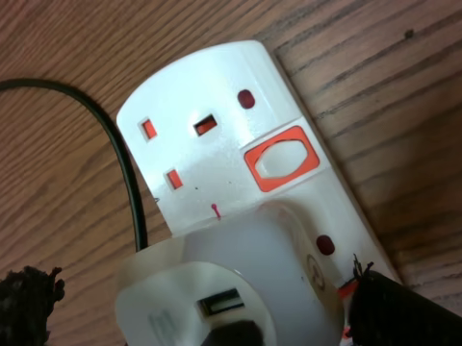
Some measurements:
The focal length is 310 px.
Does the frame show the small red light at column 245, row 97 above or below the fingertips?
above
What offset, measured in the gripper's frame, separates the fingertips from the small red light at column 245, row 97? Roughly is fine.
1 cm right, 5 cm up, 3 cm forward
